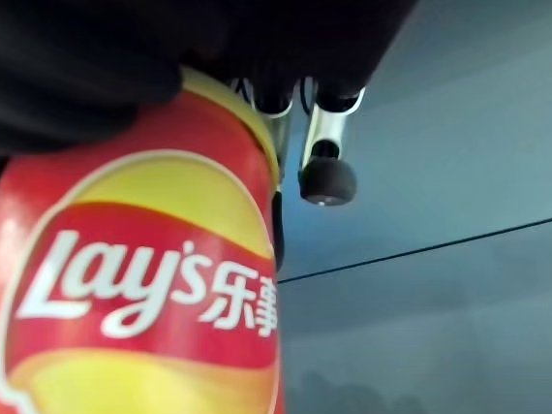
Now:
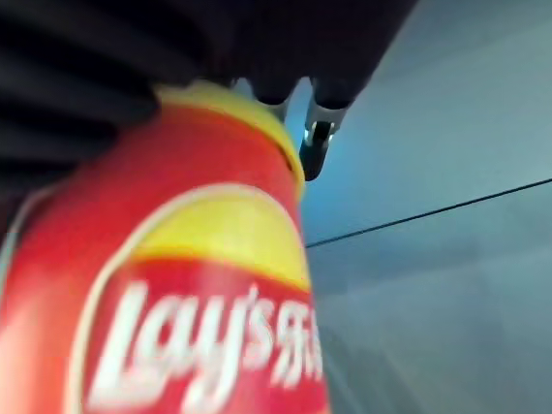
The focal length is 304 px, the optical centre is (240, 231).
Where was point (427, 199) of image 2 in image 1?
[417, 238]
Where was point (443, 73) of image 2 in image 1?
[433, 102]
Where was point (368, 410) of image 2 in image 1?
out of view
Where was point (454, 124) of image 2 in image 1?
[446, 158]
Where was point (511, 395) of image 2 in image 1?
out of view
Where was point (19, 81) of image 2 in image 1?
on the gripper
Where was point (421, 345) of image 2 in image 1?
[412, 402]
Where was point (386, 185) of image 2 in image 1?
[374, 221]
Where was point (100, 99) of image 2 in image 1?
on the gripper
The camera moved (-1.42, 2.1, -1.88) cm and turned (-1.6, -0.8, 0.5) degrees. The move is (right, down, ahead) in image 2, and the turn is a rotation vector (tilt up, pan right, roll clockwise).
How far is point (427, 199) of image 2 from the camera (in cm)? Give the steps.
In image 1: (417, 238)
Lens distortion: small
Without the rotation = (417, 238) rotated by (1.6, 0.8, -0.5) degrees = (423, 228)
Parallax in y = 228 - 199 = 29 px
Pixels from centre = 228 - 231 = -3 px
Depth = (focal length * move down - pixels from centre * move ahead) / parallax = (304 * 2.1 - (-3) * (-1.88)) / 29 = (638.4 - 5.64) / 29 = 632.76 / 29 = 21.8 cm
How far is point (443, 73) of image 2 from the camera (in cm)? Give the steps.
In image 1: (433, 102)
Lens distortion: small
Without the rotation = (433, 102) rotated by (1.6, 0.8, -0.5) degrees = (440, 89)
Parallax in y = 89 - 73 = 16 px
Pixels from centre = 89 - 231 = -142 px
Depth = (focal length * move down - pixels from centre * move ahead) / parallax = (304 * 2.1 - (-142) * (-1.88)) / 16 = (638.4 - 266.96) / 16 = 371.44 / 16 = 23.2 cm
